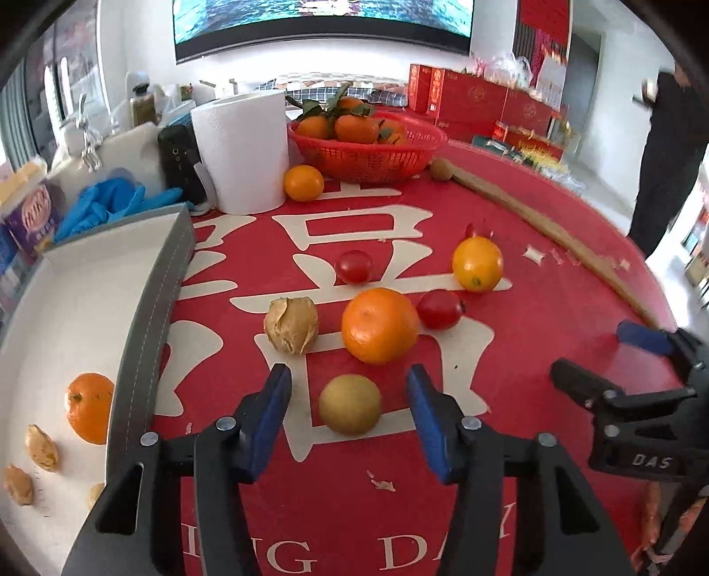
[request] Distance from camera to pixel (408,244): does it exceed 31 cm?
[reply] No
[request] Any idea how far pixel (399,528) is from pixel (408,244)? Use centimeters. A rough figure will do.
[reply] Around 17 cm
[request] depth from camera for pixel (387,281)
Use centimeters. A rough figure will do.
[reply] Around 17 cm
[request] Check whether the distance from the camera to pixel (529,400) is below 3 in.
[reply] No
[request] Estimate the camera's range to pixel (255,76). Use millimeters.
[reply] Around 1130 mm
